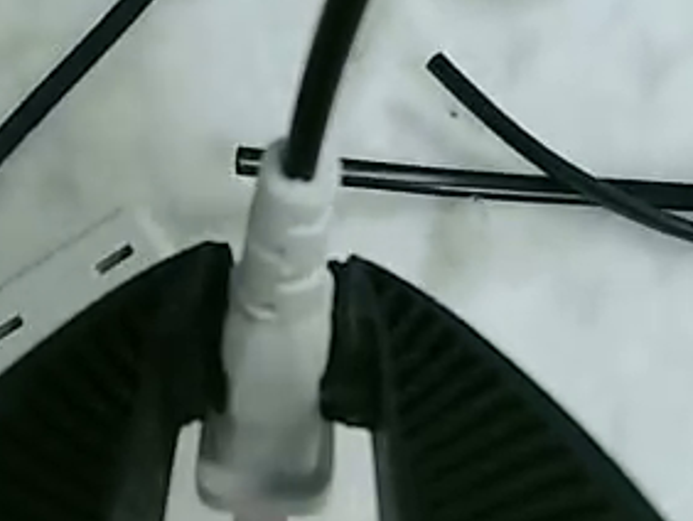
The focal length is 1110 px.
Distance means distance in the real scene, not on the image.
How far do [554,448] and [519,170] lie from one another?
0.112m

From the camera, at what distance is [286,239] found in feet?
0.386

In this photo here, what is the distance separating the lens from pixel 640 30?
215 mm

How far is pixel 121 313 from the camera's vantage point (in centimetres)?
12.3

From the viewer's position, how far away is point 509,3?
8.65 inches

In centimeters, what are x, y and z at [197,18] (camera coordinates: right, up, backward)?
(-3.1, 5.0, -22.5)

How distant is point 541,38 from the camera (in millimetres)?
217

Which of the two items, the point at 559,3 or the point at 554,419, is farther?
the point at 559,3

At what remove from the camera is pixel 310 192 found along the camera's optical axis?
0.115 m

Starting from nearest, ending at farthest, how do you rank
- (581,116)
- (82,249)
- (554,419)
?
(554,419) → (82,249) → (581,116)

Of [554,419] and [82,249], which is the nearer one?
[554,419]

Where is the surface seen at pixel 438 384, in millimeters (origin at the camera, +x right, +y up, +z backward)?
(9, -12, -113)

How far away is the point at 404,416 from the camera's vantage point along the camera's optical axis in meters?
0.109

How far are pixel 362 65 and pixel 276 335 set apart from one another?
10.6cm

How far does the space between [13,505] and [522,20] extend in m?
0.155

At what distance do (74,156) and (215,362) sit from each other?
0.102 m

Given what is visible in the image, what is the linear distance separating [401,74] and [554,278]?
0.165 feet

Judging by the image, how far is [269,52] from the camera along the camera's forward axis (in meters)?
0.221

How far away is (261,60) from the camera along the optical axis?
22.1 cm

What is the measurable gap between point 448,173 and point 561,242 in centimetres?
2.4

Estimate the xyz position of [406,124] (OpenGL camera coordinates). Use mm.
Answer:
(12, 26, -213)

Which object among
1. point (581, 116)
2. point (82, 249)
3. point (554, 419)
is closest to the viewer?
point (554, 419)
